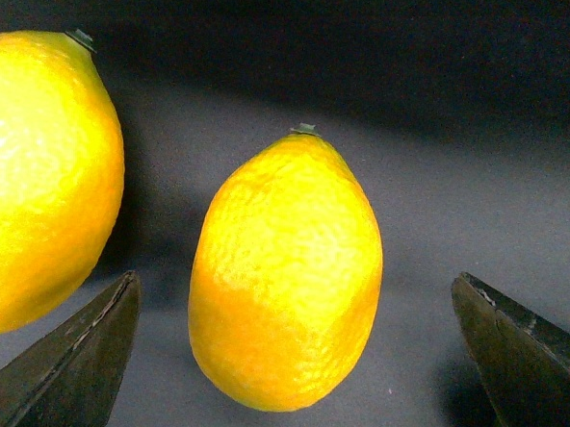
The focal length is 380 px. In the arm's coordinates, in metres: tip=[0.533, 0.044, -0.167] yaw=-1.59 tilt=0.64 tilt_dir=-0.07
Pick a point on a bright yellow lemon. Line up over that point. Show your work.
Bright yellow lemon: at (286, 273)
Going straight down, the gripper lands at: (292, 286)
Error right in the image ≈ -0.003 m
Error up in the image ≈ 0.004 m
Image right, in the arm's axes = (cos(yaw), sin(yaw)) = (cos(-1.59), sin(-1.59)) = (-0.019, -1.000)
Image up, in the arm's axes = (-sin(yaw), cos(yaw)) = (1.000, -0.019)
Move = error right × image right + error up × image up = -0.003 × (-0.019, -1.000) + 0.004 × (1.000, -0.019) = (0.004, 0.003) m
New position = tip + move = (0.533, 0.044) + (0.004, 0.003) = (0.537, 0.047) m
Length of the move = √(0.004² + 0.003²) = 0.005 m
Already lined up (within 0.02 m)? 0.005 < 0.02, so yes
